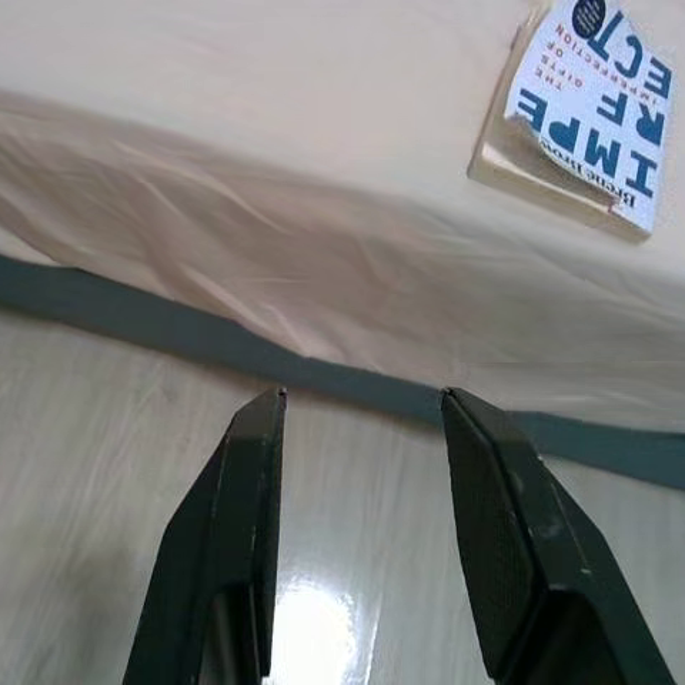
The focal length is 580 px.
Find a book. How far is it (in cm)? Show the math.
Pixel: (585, 107)
Edges: (501, 74), (667, 138)
Apparent size = sqrt((667 - 501)^2 + (138 - 74)^2) = 178 px
Physical size: about 14.8 cm
Distance from the camera = focal length * physical size / apparent size = 580 * 14.8 / 178 = 48.2 cm
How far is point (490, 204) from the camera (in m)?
0.447
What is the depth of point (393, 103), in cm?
47.6
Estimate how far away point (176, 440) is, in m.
0.741
